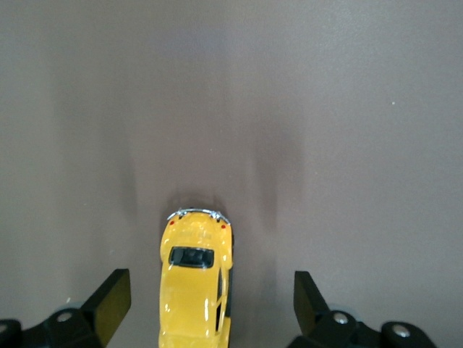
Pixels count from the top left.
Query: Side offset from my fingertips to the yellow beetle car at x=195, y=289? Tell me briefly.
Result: Something like 0.010 metres to the left.
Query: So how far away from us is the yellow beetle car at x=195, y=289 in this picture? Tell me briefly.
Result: Close to 0.156 metres.
